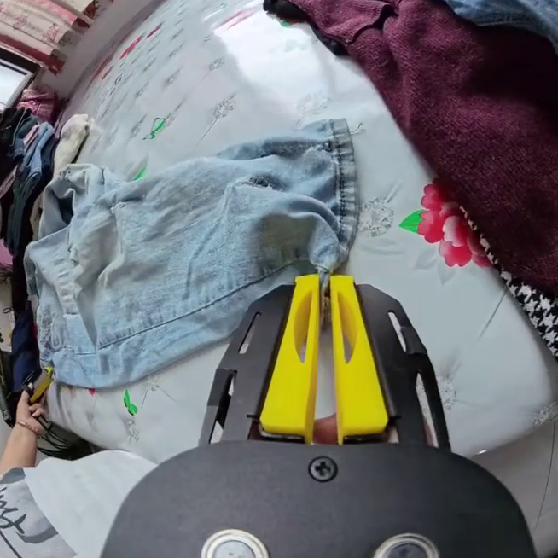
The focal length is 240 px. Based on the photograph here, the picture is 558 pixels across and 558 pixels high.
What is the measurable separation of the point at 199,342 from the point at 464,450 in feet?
0.946

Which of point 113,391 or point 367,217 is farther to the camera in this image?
point 113,391

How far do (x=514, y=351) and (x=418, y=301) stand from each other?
97mm

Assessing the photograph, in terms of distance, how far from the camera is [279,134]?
23.7cm

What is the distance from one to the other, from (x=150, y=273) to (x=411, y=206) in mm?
308

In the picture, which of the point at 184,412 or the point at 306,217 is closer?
the point at 306,217

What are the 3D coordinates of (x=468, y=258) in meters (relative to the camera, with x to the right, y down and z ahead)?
(0.153, -0.018, 0.155)

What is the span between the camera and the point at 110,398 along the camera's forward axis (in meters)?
0.346

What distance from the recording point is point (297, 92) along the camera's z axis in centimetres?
24.0

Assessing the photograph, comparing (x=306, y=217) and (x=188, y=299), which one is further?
(x=188, y=299)

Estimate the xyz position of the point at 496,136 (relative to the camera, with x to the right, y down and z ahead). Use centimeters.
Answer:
(15.9, -11.0, 11.2)

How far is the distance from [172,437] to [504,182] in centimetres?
45.4

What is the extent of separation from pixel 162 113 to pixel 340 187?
1.285 feet

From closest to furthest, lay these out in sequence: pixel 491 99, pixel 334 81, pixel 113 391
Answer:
pixel 491 99 < pixel 334 81 < pixel 113 391

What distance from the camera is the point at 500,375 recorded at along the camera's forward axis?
13.1 cm

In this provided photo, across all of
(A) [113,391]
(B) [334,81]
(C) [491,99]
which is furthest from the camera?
(A) [113,391]

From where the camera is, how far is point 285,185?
22.2 centimetres

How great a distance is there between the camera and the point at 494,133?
113 millimetres

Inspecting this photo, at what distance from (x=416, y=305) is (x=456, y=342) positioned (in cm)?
4.6

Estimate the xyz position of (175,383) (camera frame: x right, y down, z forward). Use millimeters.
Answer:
(-135, 130, 277)

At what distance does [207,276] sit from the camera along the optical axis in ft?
0.832

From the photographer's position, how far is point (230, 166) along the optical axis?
9.72 inches

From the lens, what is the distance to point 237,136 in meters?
0.267
